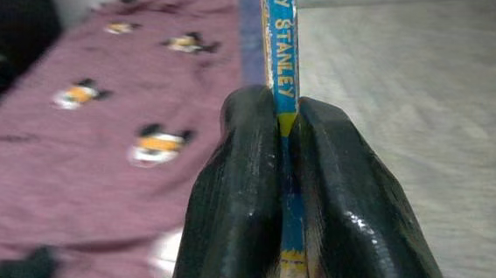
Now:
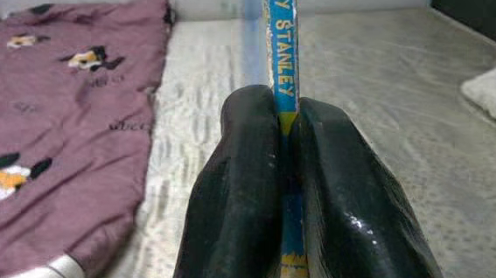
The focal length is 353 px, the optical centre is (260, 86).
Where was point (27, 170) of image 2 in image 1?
[179, 138]
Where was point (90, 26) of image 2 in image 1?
[176, 15]
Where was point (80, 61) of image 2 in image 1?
[181, 45]
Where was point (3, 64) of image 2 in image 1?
[111, 48]
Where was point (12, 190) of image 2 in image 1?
[176, 153]
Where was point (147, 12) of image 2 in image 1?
[230, 1]
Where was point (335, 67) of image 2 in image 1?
[426, 51]
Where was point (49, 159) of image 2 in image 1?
[194, 129]
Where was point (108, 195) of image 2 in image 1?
hidden
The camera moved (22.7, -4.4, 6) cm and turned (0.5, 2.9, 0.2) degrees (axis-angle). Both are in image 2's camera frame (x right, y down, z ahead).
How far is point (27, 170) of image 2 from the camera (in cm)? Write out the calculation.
Same point in image 1: (179, 138)
Lens distortion: small
Corrected for the turn = (179, 138) rotated by (-0.5, -2.9, -0.2) degrees = (160, 142)
Parallax in x = 160 - 27 = 133 px
Pixels from centre = 160 - 260 = -100 px
Depth = (focal length · move right - pixels from centre · move ahead) / parallax = (353 · 22.7 - (-100) · 6) / 133 = (8013.1 - (-600)) / 133 = 8613.1 / 133 = 64.8 cm
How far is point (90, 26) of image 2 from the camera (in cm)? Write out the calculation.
Same point in image 1: (176, 15)
Lens distortion: small
Corrected for the turn = (176, 15) rotated by (-0.5, -2.9, -0.2) degrees = (157, 18)
Parallax in x = 157 - 90 = 67 px
Pixels from centre = 157 - 260 = -103 px
Depth = (focal length · move right - pixels from centre · move ahead) / parallax = (353 · 22.7 - (-103) · 6) / 67 = (8013.1 - (-618)) / 67 = 8631.1 / 67 = 128.8 cm
